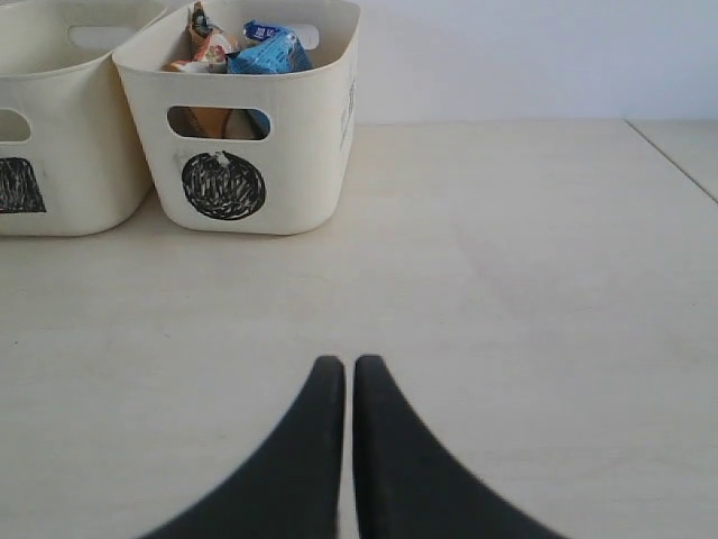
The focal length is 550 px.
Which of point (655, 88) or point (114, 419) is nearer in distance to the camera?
point (114, 419)

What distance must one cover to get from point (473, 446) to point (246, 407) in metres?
0.13

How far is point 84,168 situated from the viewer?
0.44m

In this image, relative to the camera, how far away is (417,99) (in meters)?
0.66

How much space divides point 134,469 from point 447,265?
10.28 inches

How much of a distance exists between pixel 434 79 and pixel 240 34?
0.22 meters

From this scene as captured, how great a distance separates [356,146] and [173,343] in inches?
13.13

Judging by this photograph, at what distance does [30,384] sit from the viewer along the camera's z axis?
1.140ft

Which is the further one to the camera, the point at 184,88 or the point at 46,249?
the point at 46,249

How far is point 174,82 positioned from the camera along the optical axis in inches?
15.33

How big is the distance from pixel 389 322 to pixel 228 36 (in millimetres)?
319

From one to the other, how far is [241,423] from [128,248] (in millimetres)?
217

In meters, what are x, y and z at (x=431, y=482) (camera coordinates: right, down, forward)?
(0.010, 0.031, 0.072)

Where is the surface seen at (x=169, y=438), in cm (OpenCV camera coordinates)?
(-10.5, 10.9, 31.4)

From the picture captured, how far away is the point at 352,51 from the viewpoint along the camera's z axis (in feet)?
1.53

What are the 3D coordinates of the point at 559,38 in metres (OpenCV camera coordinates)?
(0.224, -0.229, 0.619)

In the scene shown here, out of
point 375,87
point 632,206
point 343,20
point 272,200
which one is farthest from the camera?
point 375,87

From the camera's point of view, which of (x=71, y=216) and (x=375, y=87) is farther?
(x=375, y=87)

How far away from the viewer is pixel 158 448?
1.012 ft

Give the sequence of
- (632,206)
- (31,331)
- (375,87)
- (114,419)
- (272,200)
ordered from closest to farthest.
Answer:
1. (114,419)
2. (31,331)
3. (272,200)
4. (632,206)
5. (375,87)

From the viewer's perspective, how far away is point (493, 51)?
0.62m

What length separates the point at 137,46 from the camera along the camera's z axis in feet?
1.48

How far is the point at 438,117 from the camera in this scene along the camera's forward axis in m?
0.67
